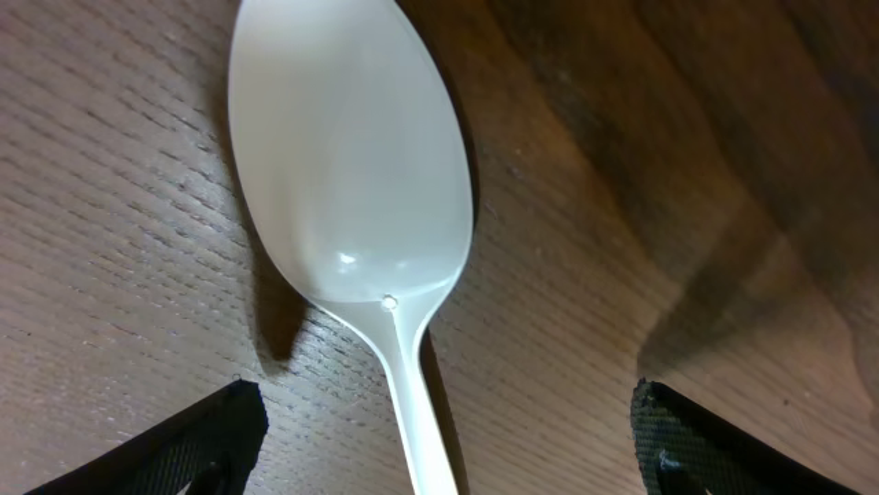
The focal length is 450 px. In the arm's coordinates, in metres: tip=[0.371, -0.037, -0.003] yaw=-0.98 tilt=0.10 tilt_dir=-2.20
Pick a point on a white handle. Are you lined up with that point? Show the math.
White handle: pixel (431, 475)
Going straight down, the gripper lands at: (437, 376)
Offset right in the image ≈ -0.002 m
Offset up in the image ≈ -0.035 m
Image right, in the arm's axes = (cos(yaw), sin(yaw)) = (cos(-0.98), sin(-0.98)) = (0.557, -0.830)
Image up, in the arm's axes = (-sin(yaw), cos(yaw)) = (0.830, 0.557)
Move = offset right × image right + offset up × image up = -0.002 × (0.557, -0.830) + (-0.035) × (0.830, 0.557) = (-0.030, -0.018) m
Goal = tip + move = (0.371, -0.037) + (-0.030, -0.018) = (0.341, -0.055) m
Length of the move = √((-0.030)² + (-0.018)²) = 0.035 m
Lined up (within 0.02 m)? 0.035 ≥ 0.02, so no
